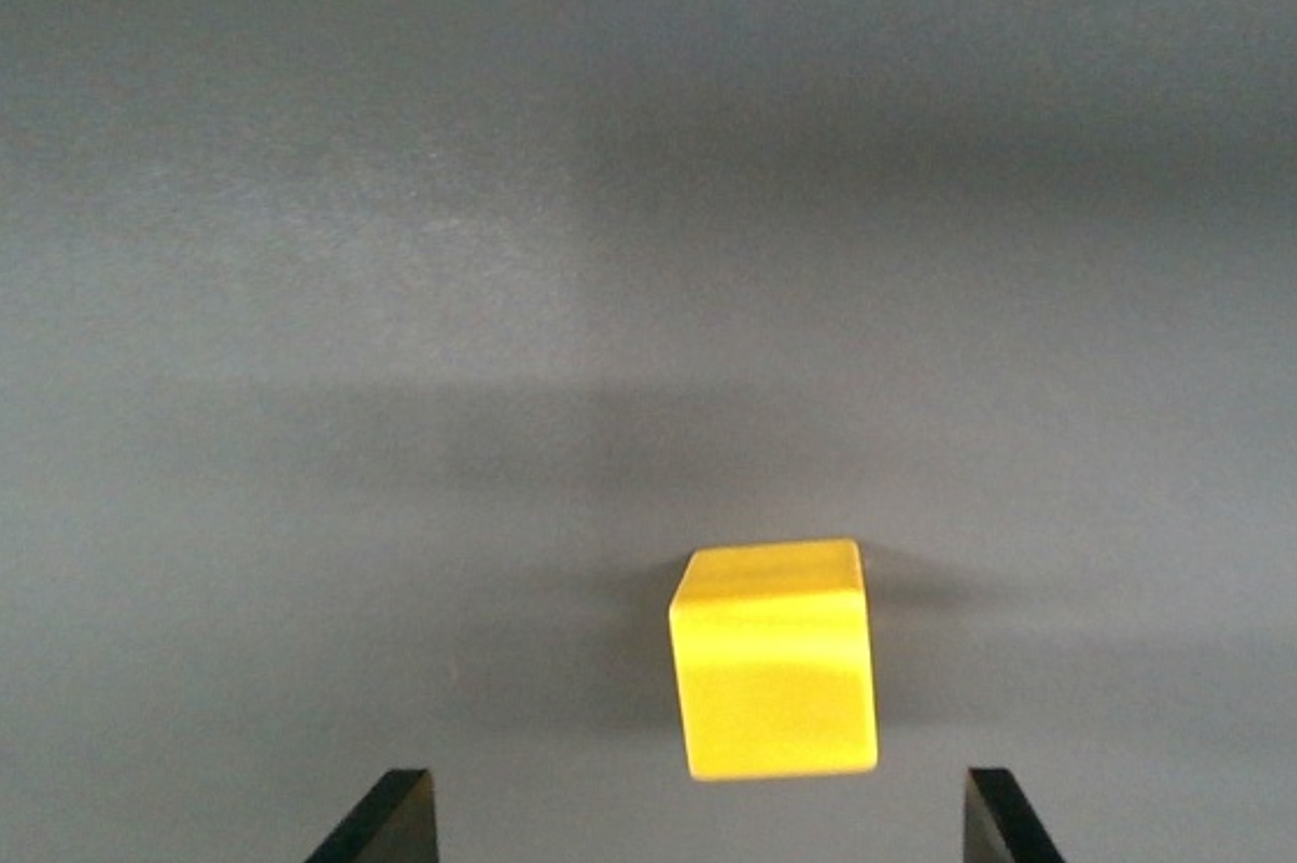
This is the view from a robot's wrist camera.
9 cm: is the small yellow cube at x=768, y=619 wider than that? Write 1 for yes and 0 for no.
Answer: 0
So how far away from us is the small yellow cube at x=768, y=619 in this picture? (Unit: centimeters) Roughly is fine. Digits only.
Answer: 23
